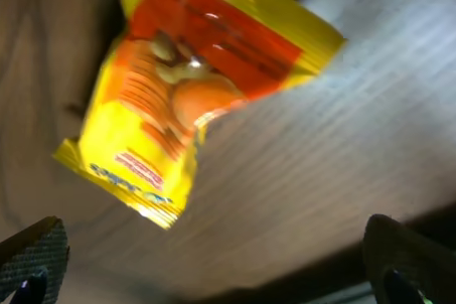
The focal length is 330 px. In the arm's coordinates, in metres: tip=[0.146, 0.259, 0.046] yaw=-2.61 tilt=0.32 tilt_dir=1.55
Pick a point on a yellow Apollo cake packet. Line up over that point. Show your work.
Yellow Apollo cake packet: pixel (221, 43)
Going straight down, the gripper lands at: (236, 114)
Gap right in the picture ≈ -0.003 m
Gap up in the picture ≈ 0.047 m
Picture right, in the arm's axes = (cos(yaw), sin(yaw)) = (cos(-2.61), sin(-2.61)) = (-0.862, -0.507)
Picture up, in the arm's axes = (-sin(yaw), cos(yaw)) = (0.507, -0.862)
Move = gap right * picture right + gap up * picture up = -0.003 * (-0.862, -0.507) + 0.047 * (0.507, -0.862) = (0.026, -0.039) m
Goal = tip + move = (0.146, 0.259) + (0.026, -0.039) = (0.172, 0.220) m
Distance to move = sqrt(0.026^2 + (-0.039)^2) = 0.047 m
Lined up before the move (within 0.02 m)? 0.047 >= 0.02, so no
